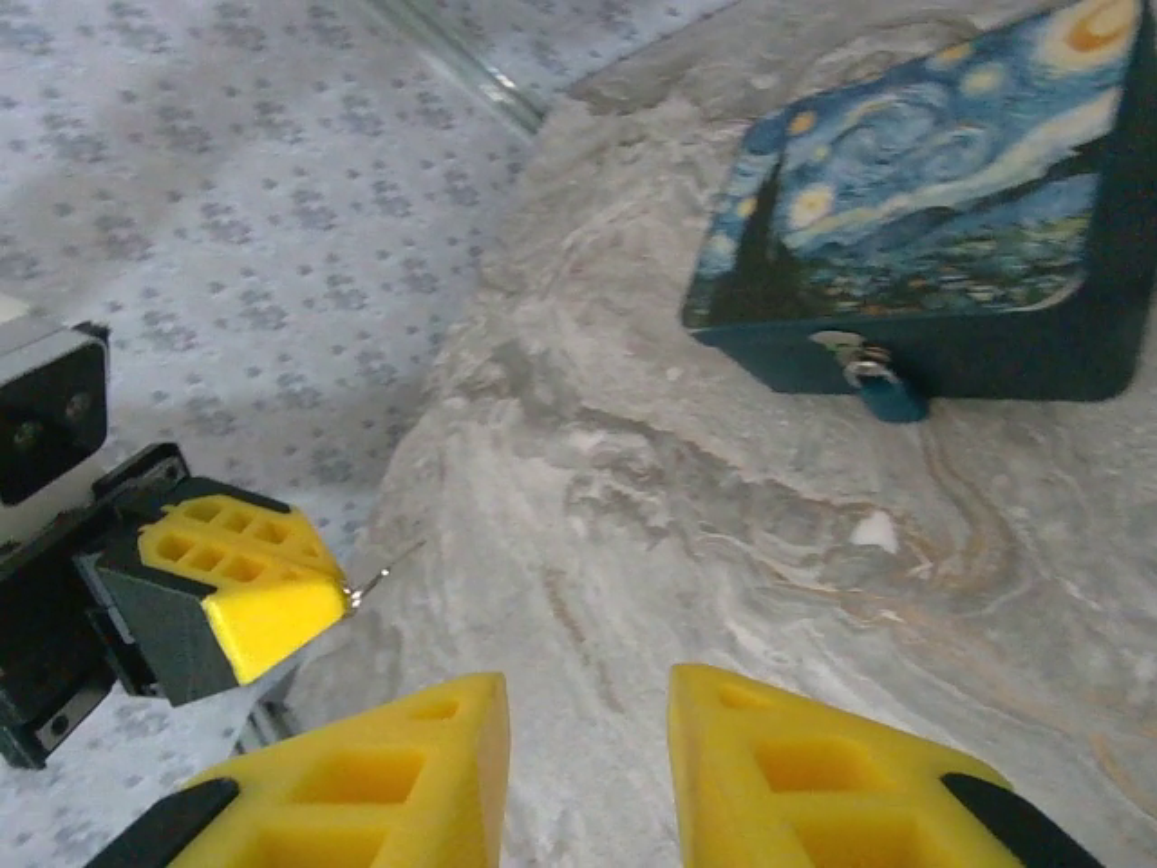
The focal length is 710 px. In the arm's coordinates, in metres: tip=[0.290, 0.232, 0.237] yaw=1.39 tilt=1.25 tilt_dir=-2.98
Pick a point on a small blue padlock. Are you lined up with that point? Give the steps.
Small blue padlock: pixel (881, 384)
Spot straight below the gripper: (1105, 856)
Offset right in the picture ≈ -0.004 m
Offset up in the picture ≈ 0.175 m
Picture right, in the arm's axes = (cos(yaw), sin(yaw)) = (cos(1.39), sin(1.39)) = (0.180, 0.984)
Picture up, in the arm's axes = (-sin(yaw), cos(yaw)) = (-0.984, 0.180)
Move = offset right × picture right + offset up × picture up = -0.004 × (0.180, 0.984) + 0.175 × (-0.984, 0.180) = (-0.173, 0.028) m
Target = tip + move = (0.290, 0.232) + (-0.173, 0.028) = (0.117, 0.260) m
Length of the move = √((-0.173)² + 0.028²) = 0.175 m
Lined up (within 0.02 m)? 0.175 ≥ 0.02, so no
